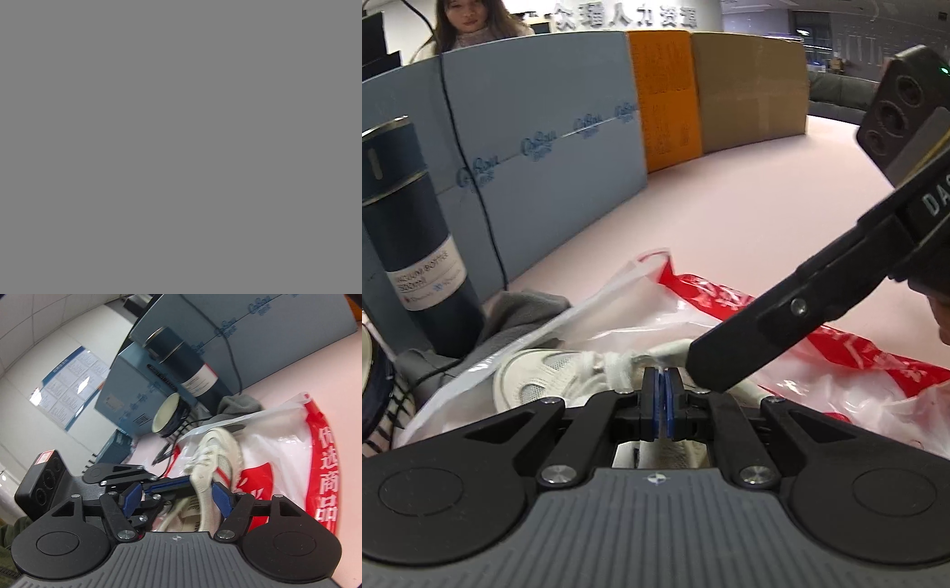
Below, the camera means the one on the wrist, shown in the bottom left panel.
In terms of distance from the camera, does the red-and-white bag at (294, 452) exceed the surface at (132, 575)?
Yes.
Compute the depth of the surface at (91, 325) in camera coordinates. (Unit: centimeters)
~216.5 cm.
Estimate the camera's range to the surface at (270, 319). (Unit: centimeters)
~21.4 cm.
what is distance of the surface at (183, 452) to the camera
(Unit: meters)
~0.366 m.
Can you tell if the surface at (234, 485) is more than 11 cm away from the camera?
Yes.
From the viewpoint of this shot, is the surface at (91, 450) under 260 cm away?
Yes.
